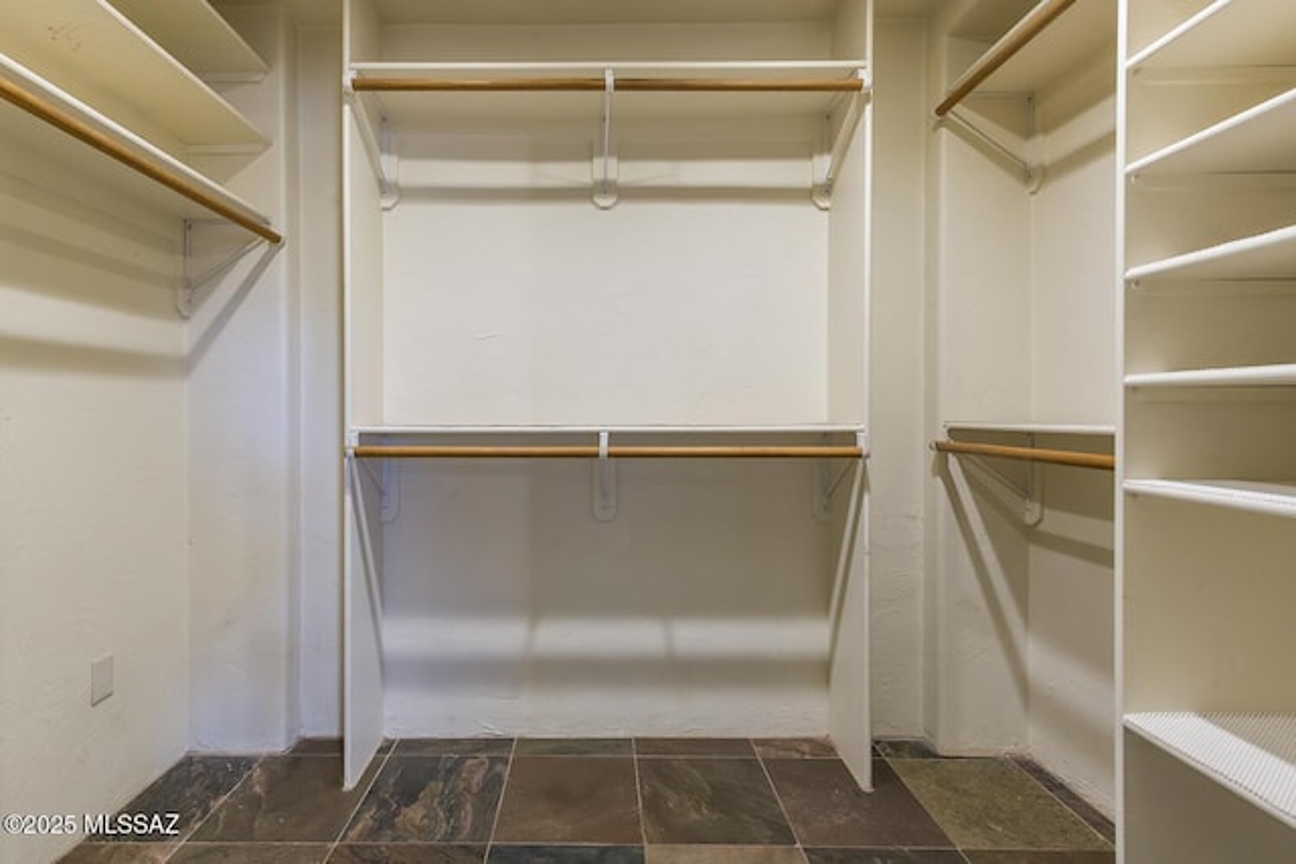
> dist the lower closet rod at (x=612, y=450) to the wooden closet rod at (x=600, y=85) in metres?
1.07
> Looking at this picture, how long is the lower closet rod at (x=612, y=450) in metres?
1.50
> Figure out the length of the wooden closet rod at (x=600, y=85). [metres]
1.50
